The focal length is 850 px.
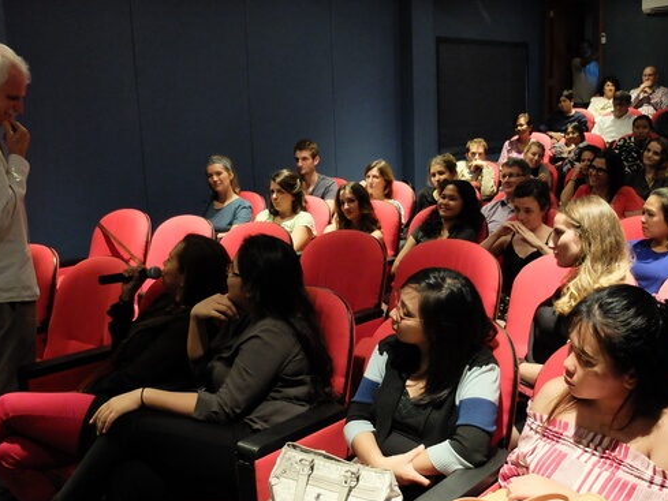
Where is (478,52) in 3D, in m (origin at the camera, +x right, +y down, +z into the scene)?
(1.71, -2.34, 10.20)

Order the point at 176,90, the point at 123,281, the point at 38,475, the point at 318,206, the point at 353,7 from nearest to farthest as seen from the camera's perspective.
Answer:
the point at 38,475
the point at 123,281
the point at 318,206
the point at 176,90
the point at 353,7

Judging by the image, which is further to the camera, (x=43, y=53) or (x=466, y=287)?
(x=43, y=53)

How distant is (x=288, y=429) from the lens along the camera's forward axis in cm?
231

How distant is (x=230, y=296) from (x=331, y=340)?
35 centimetres

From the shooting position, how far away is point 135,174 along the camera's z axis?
6497mm

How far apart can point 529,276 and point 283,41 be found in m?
4.90

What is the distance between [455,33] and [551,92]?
2753mm

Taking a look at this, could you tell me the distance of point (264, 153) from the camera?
746 centimetres

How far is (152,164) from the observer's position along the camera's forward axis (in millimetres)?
6590

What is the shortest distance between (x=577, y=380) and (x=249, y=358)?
3.27 feet

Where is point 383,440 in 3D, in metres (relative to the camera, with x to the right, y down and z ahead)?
(0.13, 0.51, 2.27)

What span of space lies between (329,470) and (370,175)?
12.2ft

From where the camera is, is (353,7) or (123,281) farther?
(353,7)

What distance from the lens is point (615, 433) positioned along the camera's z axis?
1.84 meters

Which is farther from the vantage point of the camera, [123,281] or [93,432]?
[123,281]

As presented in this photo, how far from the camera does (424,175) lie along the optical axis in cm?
904

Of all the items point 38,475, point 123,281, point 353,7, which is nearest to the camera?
point 38,475

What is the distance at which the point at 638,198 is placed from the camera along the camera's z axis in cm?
478

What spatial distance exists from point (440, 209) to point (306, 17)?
160 inches

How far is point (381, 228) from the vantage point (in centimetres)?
499

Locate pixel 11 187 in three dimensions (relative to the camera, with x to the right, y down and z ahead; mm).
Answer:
(-1085, -211, 2869)

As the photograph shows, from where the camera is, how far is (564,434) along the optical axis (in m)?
1.91
